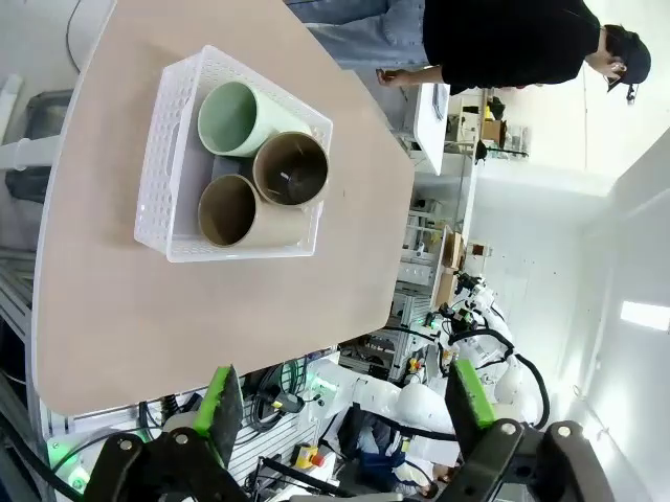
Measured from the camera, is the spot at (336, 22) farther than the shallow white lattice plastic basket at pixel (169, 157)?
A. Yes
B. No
A.
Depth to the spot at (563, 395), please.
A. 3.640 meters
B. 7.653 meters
A.
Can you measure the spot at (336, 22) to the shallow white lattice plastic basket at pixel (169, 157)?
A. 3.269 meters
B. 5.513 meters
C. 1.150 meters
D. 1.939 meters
C.
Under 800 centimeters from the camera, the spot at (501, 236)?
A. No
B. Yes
B.
